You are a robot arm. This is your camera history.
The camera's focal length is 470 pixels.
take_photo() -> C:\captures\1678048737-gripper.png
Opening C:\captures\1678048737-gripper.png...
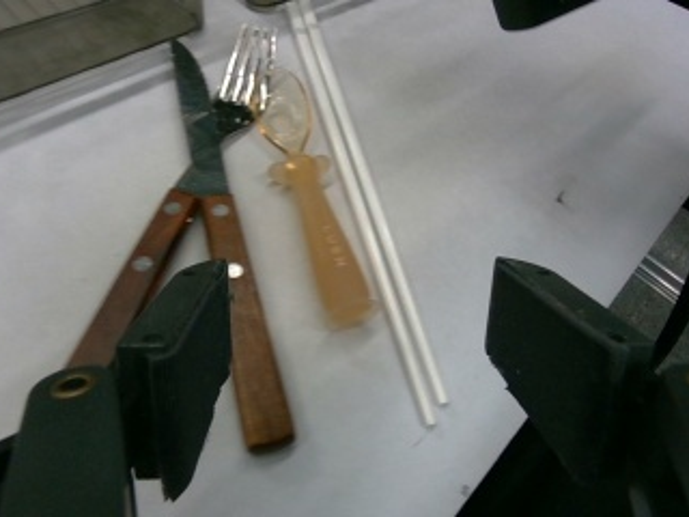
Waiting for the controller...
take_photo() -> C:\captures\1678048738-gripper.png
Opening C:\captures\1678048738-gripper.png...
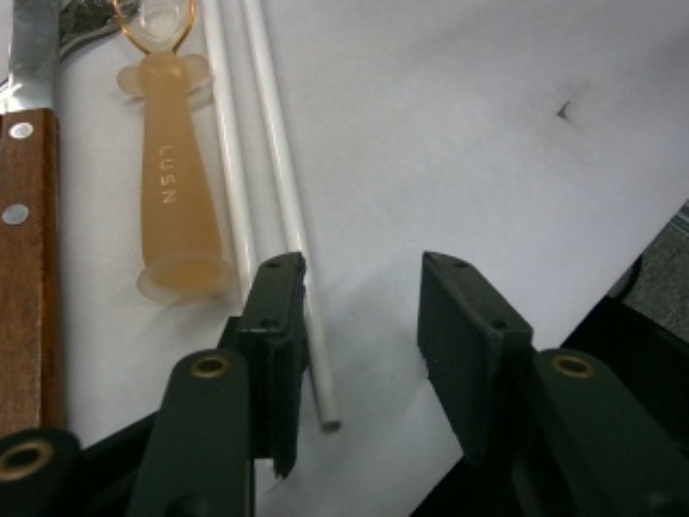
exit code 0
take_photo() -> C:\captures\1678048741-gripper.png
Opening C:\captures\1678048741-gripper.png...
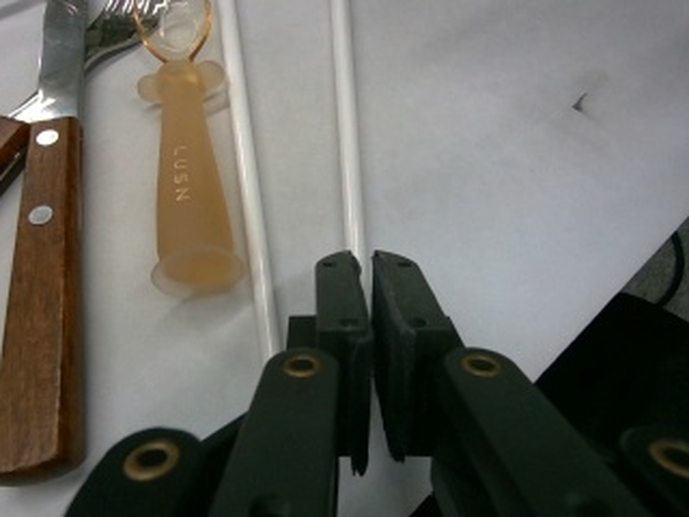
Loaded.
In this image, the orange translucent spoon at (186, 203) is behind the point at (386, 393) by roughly 3 cm.
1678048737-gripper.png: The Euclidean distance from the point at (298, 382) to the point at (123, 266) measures 7 cm.
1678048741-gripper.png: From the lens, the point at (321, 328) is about 8 cm away.
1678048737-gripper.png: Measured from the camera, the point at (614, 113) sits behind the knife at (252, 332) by 13 cm.
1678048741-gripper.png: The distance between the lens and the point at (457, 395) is 6 cm.
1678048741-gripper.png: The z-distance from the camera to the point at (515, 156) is 15 cm.
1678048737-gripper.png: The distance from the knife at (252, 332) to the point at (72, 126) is 13 cm.
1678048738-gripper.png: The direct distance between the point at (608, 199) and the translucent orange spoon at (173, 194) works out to 12 cm.
